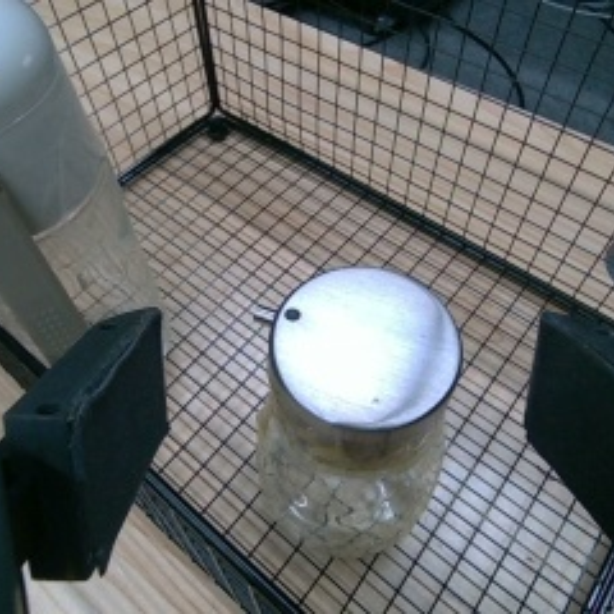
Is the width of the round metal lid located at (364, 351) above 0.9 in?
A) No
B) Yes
B
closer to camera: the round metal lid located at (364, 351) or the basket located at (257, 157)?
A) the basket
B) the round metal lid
B
